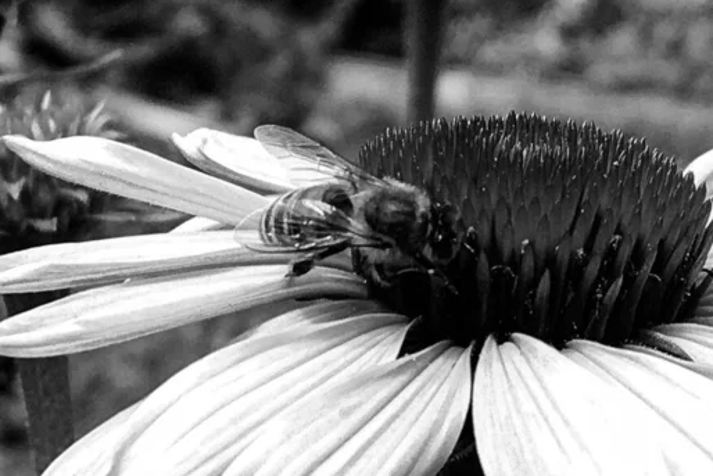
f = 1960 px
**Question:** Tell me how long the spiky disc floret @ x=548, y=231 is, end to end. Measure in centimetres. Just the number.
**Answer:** 2.7

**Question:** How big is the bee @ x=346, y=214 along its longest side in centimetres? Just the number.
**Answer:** 1.3

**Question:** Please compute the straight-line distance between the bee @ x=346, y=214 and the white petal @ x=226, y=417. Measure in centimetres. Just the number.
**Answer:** 2.2

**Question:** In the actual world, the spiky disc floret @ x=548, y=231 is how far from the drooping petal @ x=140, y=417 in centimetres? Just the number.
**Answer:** 3.4

